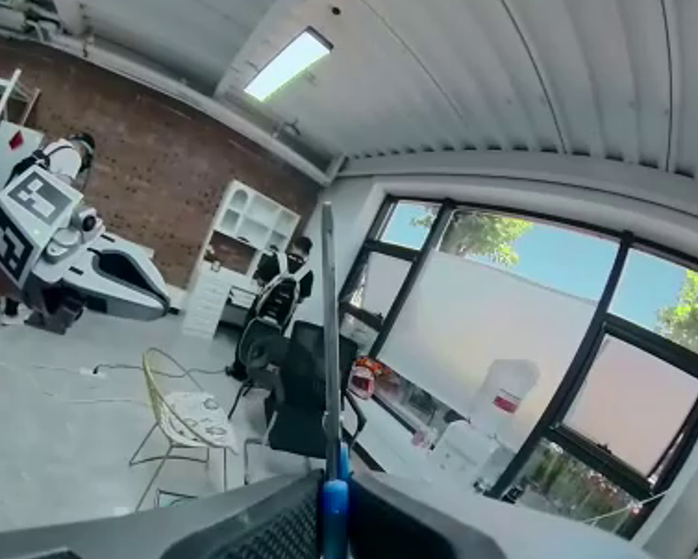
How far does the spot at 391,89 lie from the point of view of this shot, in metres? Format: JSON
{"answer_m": 2.40}
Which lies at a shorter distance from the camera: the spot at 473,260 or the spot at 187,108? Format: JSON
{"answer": "spot at 473,260"}
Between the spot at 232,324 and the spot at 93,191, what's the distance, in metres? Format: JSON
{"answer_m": 2.74}
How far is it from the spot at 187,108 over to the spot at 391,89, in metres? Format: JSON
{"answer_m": 2.71}
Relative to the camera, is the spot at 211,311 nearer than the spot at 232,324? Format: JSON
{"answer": true}
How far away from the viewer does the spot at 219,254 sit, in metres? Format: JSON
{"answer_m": 3.85}
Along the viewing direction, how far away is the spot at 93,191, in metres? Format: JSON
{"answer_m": 2.79}
